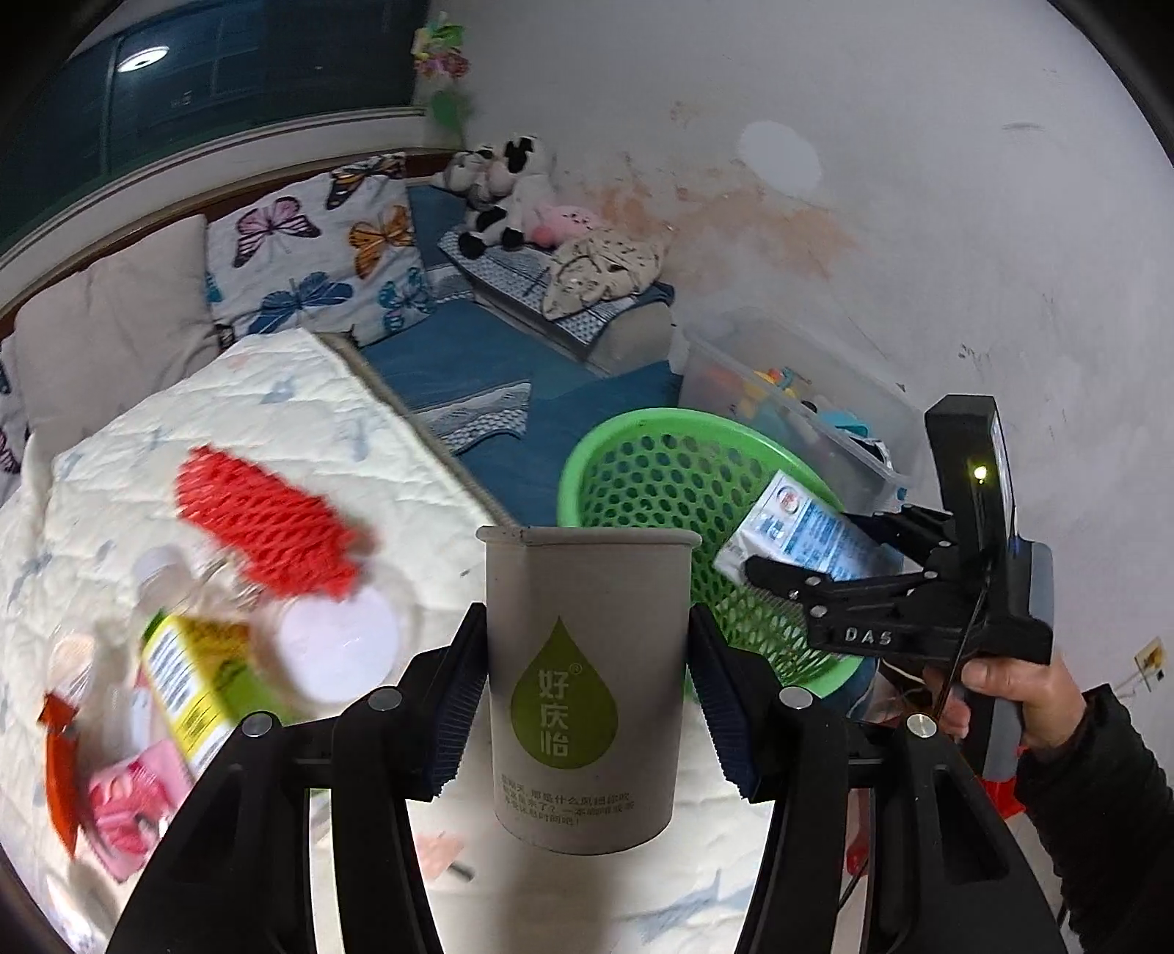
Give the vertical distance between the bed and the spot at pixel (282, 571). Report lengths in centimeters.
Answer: approx. 5.2cm
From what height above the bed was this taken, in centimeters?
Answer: approx. 22.7cm
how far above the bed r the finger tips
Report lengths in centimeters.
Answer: approx. 10.9cm
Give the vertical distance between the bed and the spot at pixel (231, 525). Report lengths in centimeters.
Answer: approx. 6.8cm
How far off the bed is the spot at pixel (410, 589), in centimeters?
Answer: approx. 0.0cm
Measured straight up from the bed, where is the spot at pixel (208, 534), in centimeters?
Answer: approx. 6.0cm
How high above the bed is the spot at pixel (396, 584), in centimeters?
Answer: approx. 0.0cm
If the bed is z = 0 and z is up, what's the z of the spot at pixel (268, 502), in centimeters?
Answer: approx. 7.3cm
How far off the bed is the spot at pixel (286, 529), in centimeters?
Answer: approx. 6.6cm
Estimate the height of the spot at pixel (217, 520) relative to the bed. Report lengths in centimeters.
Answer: approx. 7.0cm
